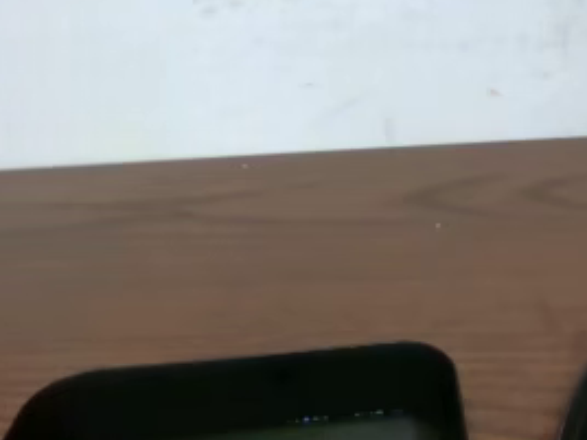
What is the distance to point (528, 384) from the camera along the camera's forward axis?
0.335 meters

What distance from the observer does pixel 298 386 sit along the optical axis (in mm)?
326

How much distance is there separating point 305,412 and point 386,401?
0.126ft

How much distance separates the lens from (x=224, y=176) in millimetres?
612

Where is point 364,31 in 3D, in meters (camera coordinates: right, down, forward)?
(0.057, -0.147, 0.565)

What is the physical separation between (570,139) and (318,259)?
0.840 ft

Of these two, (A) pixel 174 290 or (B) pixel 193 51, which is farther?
(B) pixel 193 51

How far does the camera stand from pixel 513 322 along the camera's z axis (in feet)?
1.240

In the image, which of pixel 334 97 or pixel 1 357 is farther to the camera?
pixel 334 97

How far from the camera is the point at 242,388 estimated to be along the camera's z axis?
1.076 feet

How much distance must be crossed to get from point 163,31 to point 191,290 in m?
0.237

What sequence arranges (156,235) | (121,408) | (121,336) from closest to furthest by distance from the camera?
1. (121,408)
2. (121,336)
3. (156,235)

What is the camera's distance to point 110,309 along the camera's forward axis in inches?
18.12

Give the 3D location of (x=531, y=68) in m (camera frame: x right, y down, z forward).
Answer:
(0.190, -0.121, 0.554)

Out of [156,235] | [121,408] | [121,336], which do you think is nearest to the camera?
[121,408]

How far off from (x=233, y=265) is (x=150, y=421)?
0.531 feet

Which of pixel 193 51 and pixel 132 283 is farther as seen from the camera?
pixel 193 51

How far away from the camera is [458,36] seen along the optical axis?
21.74 inches

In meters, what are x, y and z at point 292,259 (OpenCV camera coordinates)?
(0.001, 0.026, 0.477)

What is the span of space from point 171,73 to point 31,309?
23.3cm

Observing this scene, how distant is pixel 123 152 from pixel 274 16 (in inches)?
7.45

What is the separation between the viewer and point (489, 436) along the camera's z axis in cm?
31.0

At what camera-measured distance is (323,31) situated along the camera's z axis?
0.571m
